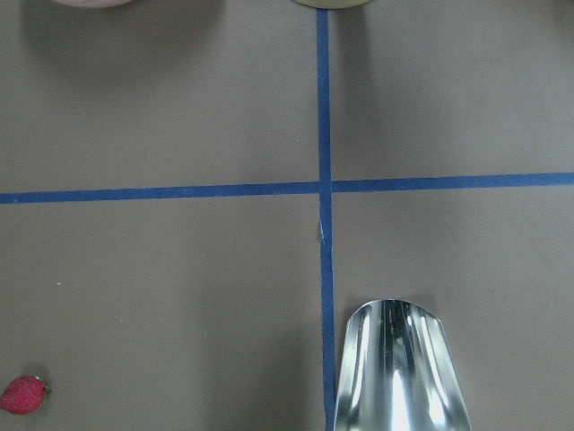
<question>So is pixel (235, 366) further from the camera than 78 cm, would you say? Reply YES or NO.</question>
<answer>NO</answer>
<question>What's the distance to pixel (4, 241) from the camera position?</question>
<answer>38.5 cm</answer>
<question>What is the distance between pixel (471, 270) and pixel (235, 366), measured point to point?</question>
<answer>20.9 cm</answer>
<question>Could you tell me how far apart pixel (4, 241) and pixel (153, 218) really are?</question>
<answer>14.8 cm</answer>
